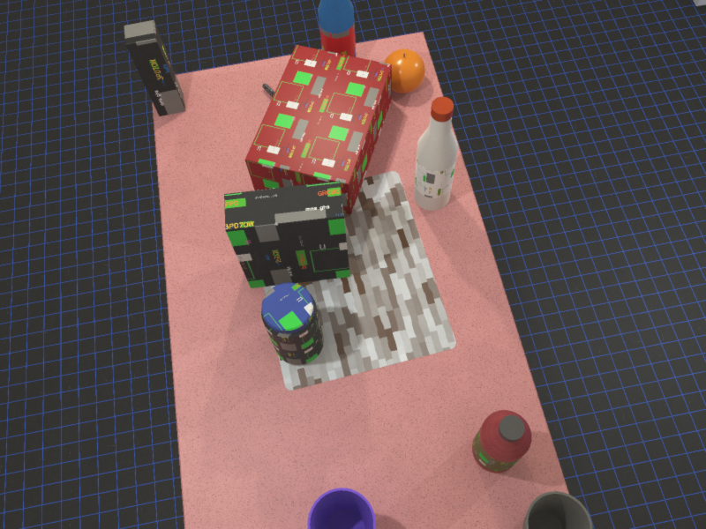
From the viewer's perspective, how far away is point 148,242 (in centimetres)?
192.9

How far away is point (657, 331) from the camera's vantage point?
1.75 metres

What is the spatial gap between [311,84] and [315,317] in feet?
1.40

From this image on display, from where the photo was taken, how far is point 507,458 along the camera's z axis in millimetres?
844

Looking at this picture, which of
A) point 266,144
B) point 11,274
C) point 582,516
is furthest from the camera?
point 11,274

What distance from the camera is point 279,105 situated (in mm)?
1108

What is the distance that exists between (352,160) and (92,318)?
109.2 cm

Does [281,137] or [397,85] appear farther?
[397,85]

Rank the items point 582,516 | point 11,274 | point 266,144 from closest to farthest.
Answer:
point 582,516, point 266,144, point 11,274

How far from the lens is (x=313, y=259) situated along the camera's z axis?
1.00m

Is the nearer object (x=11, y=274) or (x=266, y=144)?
(x=266, y=144)

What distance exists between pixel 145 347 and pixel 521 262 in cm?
103.3

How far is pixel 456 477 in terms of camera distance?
0.93 metres

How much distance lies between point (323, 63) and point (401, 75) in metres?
0.14

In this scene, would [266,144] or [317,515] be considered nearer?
[317,515]

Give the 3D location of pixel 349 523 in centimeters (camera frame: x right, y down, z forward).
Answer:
(-0.4, 34.6, 91.1)

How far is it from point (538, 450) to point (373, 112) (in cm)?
57.1

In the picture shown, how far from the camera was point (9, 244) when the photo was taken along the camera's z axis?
1.94 meters

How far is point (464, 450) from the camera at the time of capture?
0.95m

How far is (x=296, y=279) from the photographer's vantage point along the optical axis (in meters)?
1.06

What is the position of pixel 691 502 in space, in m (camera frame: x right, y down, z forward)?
(0.781, 0.551, 1.571)

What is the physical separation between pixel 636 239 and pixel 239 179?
1206 millimetres

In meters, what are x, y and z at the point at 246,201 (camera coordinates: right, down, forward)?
(-0.143, -0.085, 0.915)
